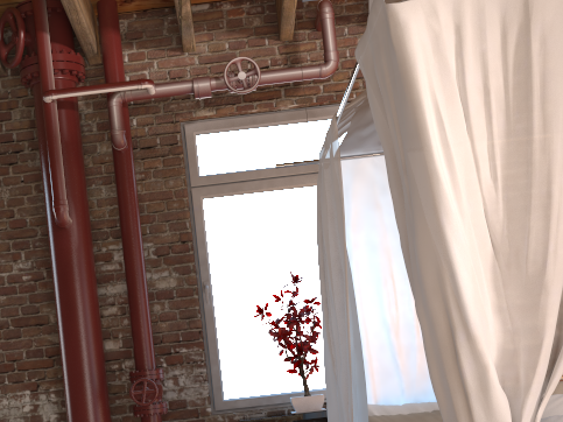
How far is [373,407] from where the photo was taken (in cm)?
484

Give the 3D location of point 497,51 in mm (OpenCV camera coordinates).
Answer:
(560, -410, 2820)

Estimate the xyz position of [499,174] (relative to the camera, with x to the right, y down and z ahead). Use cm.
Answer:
(57, -9, 280)

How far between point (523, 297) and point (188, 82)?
358 cm

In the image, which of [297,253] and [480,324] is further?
[297,253]

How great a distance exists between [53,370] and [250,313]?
1.25m

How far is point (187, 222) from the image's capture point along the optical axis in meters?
6.25

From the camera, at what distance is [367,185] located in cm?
501

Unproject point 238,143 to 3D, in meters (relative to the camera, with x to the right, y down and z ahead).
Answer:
(-0.27, -0.41, 6.43)

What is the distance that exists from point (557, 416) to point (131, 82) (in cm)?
290

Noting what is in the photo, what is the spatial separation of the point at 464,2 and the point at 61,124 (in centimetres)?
363

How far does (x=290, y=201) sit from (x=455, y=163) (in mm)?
3675

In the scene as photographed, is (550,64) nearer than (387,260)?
Yes

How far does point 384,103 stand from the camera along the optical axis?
9.94 feet

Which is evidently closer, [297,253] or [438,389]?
[438,389]

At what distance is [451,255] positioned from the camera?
2671mm

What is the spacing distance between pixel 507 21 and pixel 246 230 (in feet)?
12.0

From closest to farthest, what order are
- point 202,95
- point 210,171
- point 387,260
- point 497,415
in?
point 497,415 → point 387,260 → point 202,95 → point 210,171

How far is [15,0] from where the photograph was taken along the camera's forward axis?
19.8 ft

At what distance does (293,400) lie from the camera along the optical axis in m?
5.84

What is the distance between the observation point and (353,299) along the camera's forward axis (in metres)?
4.41

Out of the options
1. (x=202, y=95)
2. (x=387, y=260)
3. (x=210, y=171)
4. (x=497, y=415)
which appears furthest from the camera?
(x=210, y=171)

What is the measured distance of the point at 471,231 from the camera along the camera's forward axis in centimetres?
273
